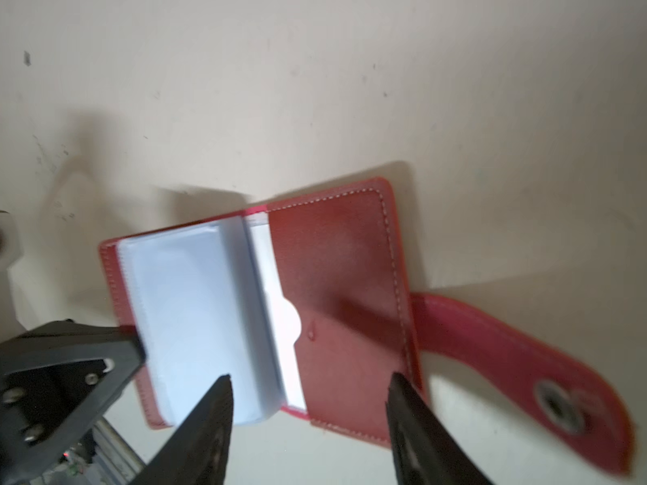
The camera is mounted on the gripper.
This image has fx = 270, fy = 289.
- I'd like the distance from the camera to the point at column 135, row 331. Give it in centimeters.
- 14.4 cm.
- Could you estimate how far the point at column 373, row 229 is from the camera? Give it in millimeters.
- 99 mm.
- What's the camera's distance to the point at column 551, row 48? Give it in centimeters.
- 7.1 cm.
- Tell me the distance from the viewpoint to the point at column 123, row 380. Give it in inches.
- 5.7 in.
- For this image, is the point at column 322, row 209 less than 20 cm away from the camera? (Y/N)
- Y.
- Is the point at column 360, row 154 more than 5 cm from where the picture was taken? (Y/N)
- Y.
